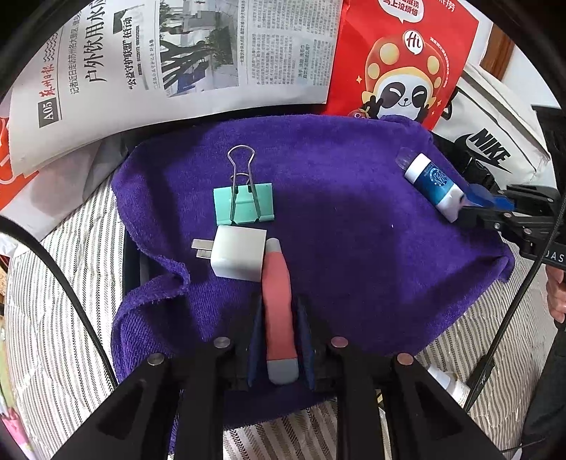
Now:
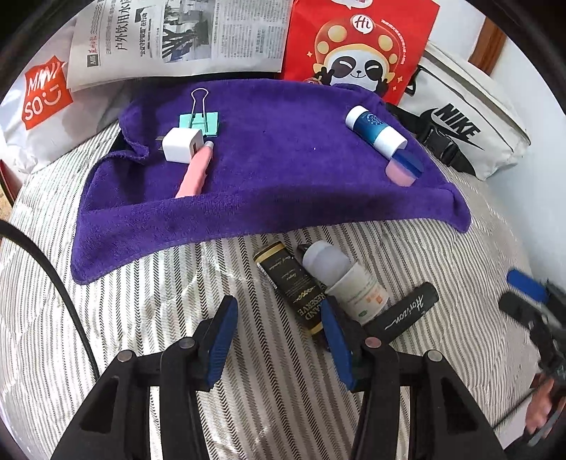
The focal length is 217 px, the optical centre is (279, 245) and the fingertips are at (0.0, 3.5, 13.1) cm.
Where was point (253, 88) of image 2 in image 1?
[298, 130]
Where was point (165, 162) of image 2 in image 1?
[214, 279]
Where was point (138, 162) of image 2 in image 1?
[178, 296]
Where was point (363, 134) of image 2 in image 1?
[426, 192]
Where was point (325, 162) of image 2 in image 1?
[405, 248]
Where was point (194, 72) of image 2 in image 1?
[215, 109]
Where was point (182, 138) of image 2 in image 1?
[244, 248]
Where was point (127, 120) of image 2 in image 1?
[131, 207]
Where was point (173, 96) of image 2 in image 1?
[186, 146]
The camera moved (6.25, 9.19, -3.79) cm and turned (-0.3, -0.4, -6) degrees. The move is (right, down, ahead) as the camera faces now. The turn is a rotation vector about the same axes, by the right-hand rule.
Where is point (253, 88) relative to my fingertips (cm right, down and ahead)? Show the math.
Same point in image 1: (298, 130)
Lens distortion: too large to triangulate
Depth by eye: about 22.1 cm
Right of the camera: about -3.3 cm
Down from the camera: about -19.8 cm
Offset = (right, down, depth) - fingertips = (-3.3, -19.8, 22.1) - (0.0, 3.5, 13.1) = (-3.3, -23.3, 9.0) cm
If I closed now, would that point be between the fingertips? no
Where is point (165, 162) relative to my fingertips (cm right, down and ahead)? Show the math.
Same point in image 1: (214, 279)
Lens distortion: too large to triangulate
Depth by eye: about 16.9 cm
Right of the camera: about -10.4 cm
Down from the camera: about -7.6 cm
Offset = (right, down, depth) - fingertips = (-10.4, -7.6, 16.9) - (0.0, 3.5, 13.1) = (-10.4, -11.1, 3.8) cm
If I closed now, would that point be between the fingertips? no
